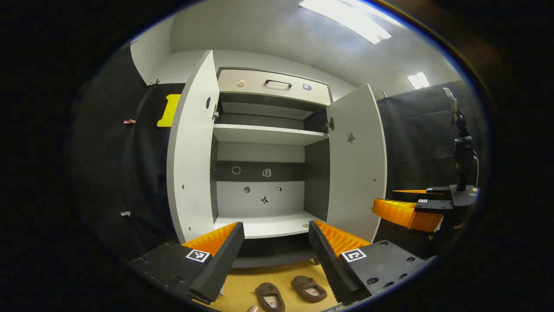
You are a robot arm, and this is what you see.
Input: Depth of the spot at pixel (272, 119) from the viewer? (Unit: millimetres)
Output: Maybe 783 mm.
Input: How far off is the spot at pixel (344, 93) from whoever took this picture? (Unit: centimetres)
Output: Approximately 176.3 cm.
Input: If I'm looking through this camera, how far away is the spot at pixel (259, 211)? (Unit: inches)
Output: The spot at pixel (259, 211) sits about 27.7 in away.
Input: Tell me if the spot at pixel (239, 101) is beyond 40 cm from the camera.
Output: yes
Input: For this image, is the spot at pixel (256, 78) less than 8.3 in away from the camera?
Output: no
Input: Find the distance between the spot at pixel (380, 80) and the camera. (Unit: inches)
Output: About 61.9 in.
